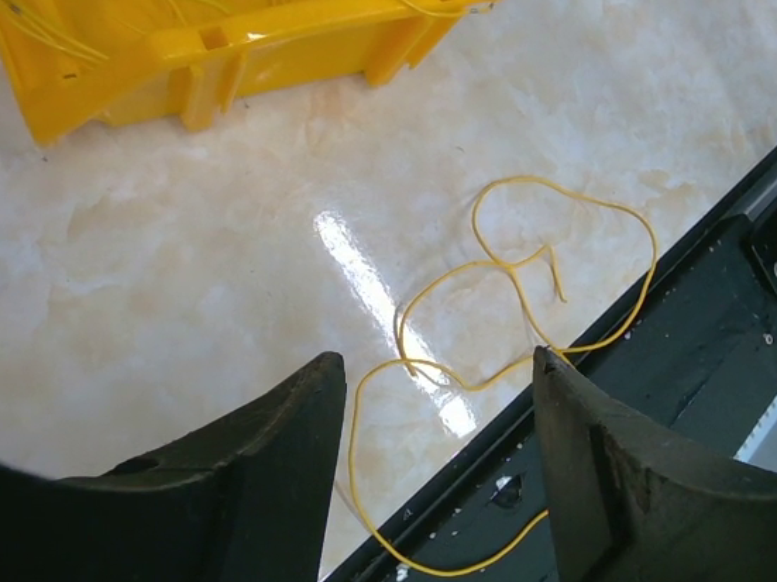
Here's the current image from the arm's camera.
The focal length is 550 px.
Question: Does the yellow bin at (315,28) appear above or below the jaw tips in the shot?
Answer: Above.

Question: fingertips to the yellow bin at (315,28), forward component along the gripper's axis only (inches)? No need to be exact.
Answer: About 4 in.

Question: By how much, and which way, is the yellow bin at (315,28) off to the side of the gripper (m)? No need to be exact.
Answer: 0.04 m left.

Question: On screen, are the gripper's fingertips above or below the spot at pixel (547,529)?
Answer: Above.

